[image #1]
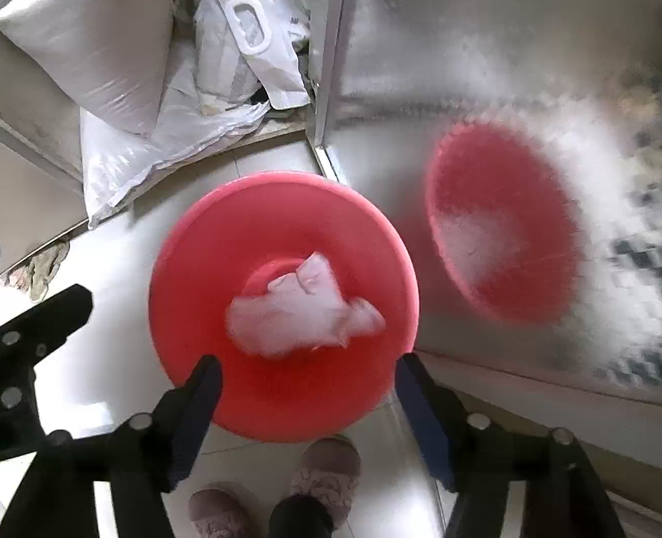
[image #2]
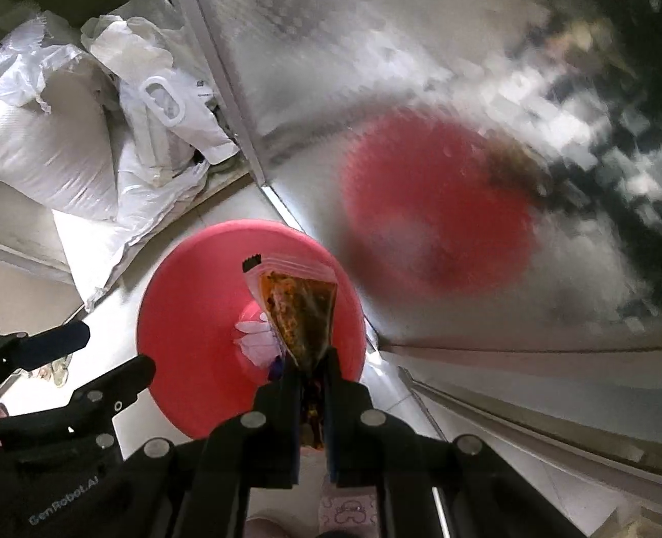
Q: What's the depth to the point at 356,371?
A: Roughly 24.9 cm.
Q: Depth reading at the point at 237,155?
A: Roughly 43.7 cm.
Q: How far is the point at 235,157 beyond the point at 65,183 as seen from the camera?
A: Roughly 15.5 cm.
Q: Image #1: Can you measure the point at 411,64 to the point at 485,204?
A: Roughly 9.9 cm.
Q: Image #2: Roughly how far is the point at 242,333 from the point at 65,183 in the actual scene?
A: Roughly 34.9 cm.
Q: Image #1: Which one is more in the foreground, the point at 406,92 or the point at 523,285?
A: The point at 523,285.
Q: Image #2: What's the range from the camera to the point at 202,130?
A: Roughly 34.0 cm.
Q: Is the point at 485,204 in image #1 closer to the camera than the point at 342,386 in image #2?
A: No.
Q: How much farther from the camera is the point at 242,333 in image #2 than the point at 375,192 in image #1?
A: 14.6 cm.
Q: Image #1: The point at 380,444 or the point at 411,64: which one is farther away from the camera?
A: The point at 380,444.
